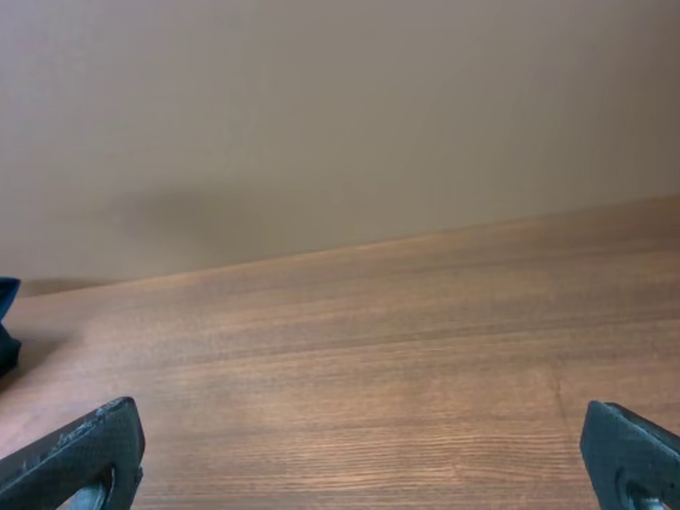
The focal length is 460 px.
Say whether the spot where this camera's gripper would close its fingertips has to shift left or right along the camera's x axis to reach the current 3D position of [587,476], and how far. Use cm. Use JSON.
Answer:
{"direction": "right", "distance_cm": 13.9}

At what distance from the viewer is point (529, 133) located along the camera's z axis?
1.743ft

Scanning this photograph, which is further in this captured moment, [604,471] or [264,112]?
[264,112]

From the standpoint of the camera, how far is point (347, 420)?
0.351m

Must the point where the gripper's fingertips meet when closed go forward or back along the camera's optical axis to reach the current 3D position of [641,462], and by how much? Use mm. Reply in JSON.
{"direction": "back", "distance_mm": 21}

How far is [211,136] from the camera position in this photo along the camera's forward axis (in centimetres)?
59.5

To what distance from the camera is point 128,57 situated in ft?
1.841

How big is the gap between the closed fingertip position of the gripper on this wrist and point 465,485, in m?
0.222

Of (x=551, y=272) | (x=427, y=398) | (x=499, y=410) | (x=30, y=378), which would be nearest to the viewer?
(x=499, y=410)

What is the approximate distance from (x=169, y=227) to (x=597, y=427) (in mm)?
660

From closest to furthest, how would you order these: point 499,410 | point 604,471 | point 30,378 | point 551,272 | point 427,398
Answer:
point 604,471 < point 499,410 < point 427,398 < point 551,272 < point 30,378

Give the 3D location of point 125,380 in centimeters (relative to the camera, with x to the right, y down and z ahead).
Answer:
(-21.6, 12.7, 48.0)

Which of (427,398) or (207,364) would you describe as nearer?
(427,398)

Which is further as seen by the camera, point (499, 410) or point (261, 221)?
point (261, 221)

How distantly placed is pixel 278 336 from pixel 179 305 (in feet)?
0.629

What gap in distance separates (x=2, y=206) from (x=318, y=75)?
51.1 centimetres

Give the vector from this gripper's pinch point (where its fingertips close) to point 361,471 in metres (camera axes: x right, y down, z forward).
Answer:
(0.008, 0.110, 0.212)

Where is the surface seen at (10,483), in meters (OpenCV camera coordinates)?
(-0.044, 0.030, 0.064)

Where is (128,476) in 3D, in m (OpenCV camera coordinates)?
(-0.041, 0.043, 0.092)

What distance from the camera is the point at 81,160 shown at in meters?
0.642

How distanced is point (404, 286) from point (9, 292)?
46.7cm

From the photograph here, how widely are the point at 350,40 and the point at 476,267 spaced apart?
11.42 inches

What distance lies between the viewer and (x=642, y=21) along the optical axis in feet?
1.495

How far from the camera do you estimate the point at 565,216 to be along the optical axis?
562 mm

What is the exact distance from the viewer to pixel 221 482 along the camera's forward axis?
0.329 metres

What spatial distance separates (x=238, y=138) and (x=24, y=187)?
33.3 cm

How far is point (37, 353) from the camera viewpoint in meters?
0.584
